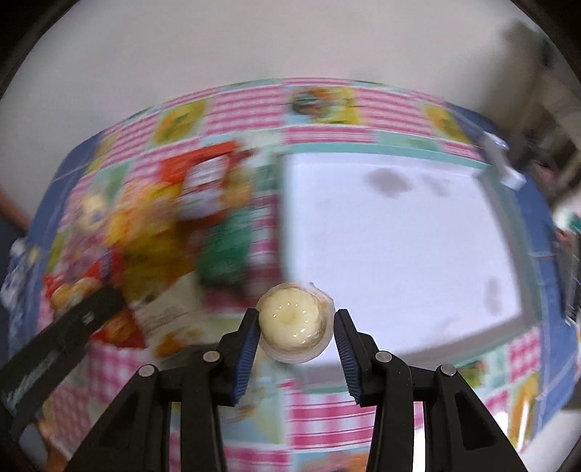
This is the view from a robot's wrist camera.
> Which has the larger distance to the camera, point x=143, y=296 or point x=296, y=125? Reply in plain English.
Depth comparison of point x=143, y=296 and point x=296, y=125: the farther is point x=296, y=125.
> What distance separates point x=185, y=371 from the camera? No need to be exact. Reply in plain English.
Point x=185, y=371 has a depth from the camera of 7 centimeters.
> How far would I have to move to get from point x=185, y=371 to point x=179, y=236 in a straight line? No need to be exact. Reply in plain English.
The distance separating point x=185, y=371 and point x=179, y=236 is roughly 14 centimeters.
> Compared with point x=249, y=87, is point x=285, y=243 closer to the camera?
Yes.
> Need depth of point x=359, y=233 from the camera. No need to be exact. Reply in plain English.
By my estimate, point x=359, y=233 is 20 centimeters from the camera.
> What is the Euclidean distance between point x=359, y=233 and point x=285, y=243? No need to be exact. Reply in plain English.
Point x=285, y=243 lies at a distance from point x=359, y=233 of about 7 centimeters.
